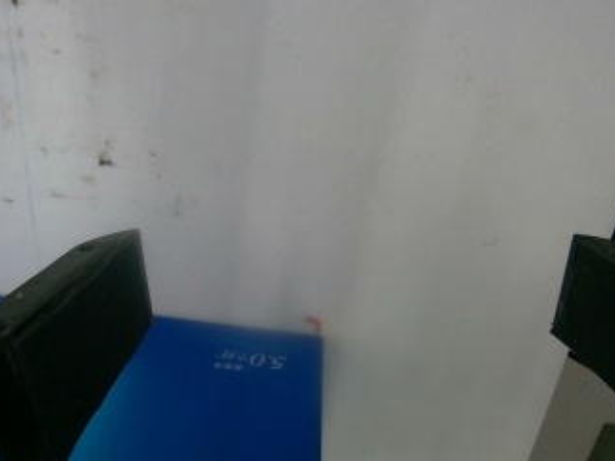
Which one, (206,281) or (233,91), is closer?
(233,91)

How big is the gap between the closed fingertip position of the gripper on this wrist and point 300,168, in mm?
96

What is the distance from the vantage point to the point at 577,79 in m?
0.18

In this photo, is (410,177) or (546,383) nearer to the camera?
(410,177)

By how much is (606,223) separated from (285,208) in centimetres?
15.9

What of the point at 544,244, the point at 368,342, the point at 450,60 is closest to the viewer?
the point at 450,60

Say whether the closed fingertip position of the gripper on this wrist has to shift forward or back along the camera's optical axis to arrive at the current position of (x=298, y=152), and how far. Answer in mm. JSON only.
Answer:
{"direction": "forward", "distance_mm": 85}

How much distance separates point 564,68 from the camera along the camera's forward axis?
18.2 cm

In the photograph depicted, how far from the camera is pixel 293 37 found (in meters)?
0.18

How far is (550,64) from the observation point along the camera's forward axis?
0.596 ft

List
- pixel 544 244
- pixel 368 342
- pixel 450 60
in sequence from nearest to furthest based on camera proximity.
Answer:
pixel 450 60 < pixel 544 244 < pixel 368 342

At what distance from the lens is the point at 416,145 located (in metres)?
0.20

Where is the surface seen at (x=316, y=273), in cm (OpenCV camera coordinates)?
(0.5, 2.3, 21.8)

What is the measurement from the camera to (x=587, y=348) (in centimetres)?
8.2

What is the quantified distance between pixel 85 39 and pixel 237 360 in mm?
163

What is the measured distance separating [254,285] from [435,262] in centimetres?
9.5

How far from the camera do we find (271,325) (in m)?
0.23

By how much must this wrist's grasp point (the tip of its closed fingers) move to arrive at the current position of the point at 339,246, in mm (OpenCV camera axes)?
(5, 2, 100)

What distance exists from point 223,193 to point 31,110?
9.8 centimetres

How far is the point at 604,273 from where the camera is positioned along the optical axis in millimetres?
76

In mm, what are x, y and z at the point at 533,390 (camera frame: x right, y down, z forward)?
(130, 92, 237)

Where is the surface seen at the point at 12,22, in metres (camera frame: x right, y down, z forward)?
(-0.131, -0.093, 0.183)

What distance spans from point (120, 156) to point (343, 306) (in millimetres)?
136

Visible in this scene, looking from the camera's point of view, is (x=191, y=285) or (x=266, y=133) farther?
(x=191, y=285)

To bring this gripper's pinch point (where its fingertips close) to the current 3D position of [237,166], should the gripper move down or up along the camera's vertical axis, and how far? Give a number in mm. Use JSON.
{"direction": "up", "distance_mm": 38}

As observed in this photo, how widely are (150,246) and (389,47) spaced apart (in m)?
0.15

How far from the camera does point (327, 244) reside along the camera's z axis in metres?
0.21
